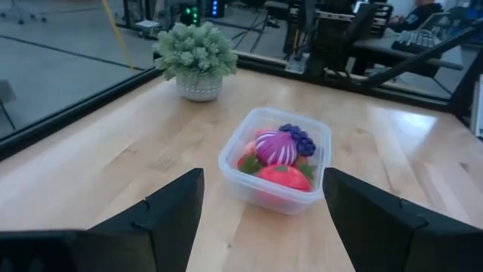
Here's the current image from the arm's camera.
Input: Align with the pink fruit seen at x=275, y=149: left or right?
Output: Right, no doubt.
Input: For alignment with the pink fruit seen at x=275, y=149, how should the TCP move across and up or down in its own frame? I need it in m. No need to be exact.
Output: It's 0.03 m right and 0.06 m down.
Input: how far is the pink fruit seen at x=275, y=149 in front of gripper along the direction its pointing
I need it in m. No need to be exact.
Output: Roughly 0.18 m.
